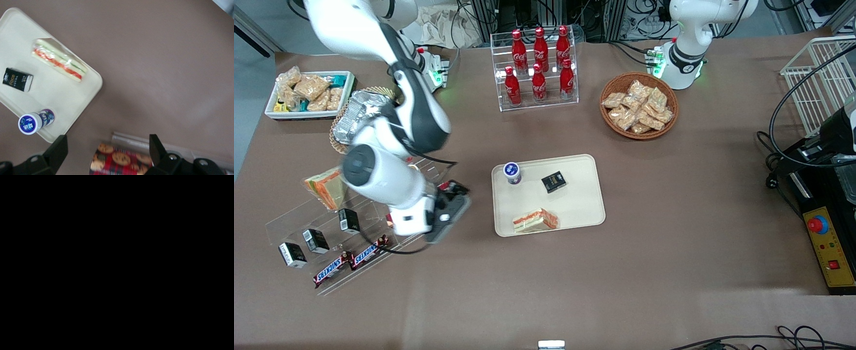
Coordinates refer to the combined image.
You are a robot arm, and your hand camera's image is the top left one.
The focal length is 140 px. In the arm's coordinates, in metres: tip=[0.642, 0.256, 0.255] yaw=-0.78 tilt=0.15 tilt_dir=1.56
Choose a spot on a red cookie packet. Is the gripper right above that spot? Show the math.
Red cookie packet: at (120, 160)
Going straight down, the gripper lands at: (125, 103)
Gap right in the image ~ -0.008 m
Gap up in the image ~ -0.128 m
Image right, in the arm's axes = (cos(yaw), sin(yaw)) = (cos(-0.78), sin(-0.78)) = (0.711, -0.703)
Image up, in the arm's axes = (-sin(yaw), cos(yaw)) = (0.703, 0.711)
Move = gap right * image right + gap up * image up = -0.008 * (0.711, -0.703) + (-0.128) * (0.703, 0.711) = (-0.096, -0.085) m
Target = tip + move = (0.642, 0.256) + (-0.096, -0.085) = (0.546, 0.171) m
Length of the move = sqrt((-0.096)**2 + (-0.085)**2) = 0.128 m
Lined up (within 0.02 m)? 0.128 >= 0.02, so no
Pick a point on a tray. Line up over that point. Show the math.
Tray: at (78, 100)
Going straight down, the gripper lands at: (125, 103)
Gap right in the image ~ -0.141 m
Gap up in the image ~ 0.012 m
Image right, in the arm's axes = (cos(yaw), sin(yaw)) = (cos(-0.78), sin(-0.78)) = (0.711, -0.703)
Image up, in the arm's axes = (-sin(yaw), cos(yaw)) = (0.703, 0.711)
Move = gap right * image right + gap up * image up = -0.141 * (0.711, -0.703) + 0.012 * (0.703, 0.711) = (-0.092, 0.108) m
Target = tip + move = (0.642, 0.256) + (-0.092, 0.108) = (0.550, 0.364) m
Length of the move = sqrt((-0.092)**2 + 0.108**2) = 0.142 m
Lined up to begin with (within 0.02 m)? 0.142 >= 0.02, so no
